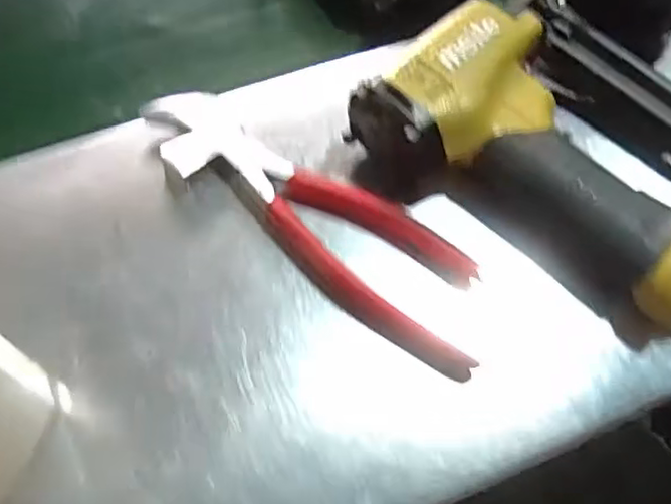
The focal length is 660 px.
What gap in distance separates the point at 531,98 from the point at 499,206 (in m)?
0.053

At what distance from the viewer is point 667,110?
319 millimetres

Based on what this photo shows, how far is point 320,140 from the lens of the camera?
0.329 m

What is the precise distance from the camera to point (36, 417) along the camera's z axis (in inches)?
9.95

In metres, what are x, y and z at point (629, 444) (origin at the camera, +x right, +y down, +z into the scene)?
(0.412, 0.269, 0.939)

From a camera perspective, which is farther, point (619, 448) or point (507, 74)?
point (619, 448)

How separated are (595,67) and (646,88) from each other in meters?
0.026

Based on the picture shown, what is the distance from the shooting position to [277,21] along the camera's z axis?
417 millimetres

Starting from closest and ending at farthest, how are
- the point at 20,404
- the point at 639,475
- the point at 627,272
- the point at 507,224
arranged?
the point at 20,404 < the point at 627,272 < the point at 507,224 < the point at 639,475

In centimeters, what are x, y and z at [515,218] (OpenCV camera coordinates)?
(8.3, -1.6, 30.4)

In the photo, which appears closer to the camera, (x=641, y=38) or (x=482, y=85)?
(x=482, y=85)

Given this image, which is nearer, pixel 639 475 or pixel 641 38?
pixel 641 38

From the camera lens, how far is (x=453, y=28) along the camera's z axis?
1.023 feet

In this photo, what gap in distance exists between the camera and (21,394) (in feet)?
0.791

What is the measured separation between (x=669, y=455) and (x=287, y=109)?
82.2 centimetres

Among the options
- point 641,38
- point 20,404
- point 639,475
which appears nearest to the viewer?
point 20,404

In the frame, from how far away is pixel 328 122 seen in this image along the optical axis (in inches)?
13.13

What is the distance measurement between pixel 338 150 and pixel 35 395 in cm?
17.5

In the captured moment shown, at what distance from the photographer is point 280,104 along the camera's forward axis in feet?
1.096

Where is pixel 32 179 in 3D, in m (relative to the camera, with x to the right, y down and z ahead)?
(-0.150, -0.036, 0.322)

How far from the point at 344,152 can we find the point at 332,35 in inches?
4.85

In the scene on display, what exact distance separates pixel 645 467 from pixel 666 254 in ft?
2.533

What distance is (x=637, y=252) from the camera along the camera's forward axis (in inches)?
10.86
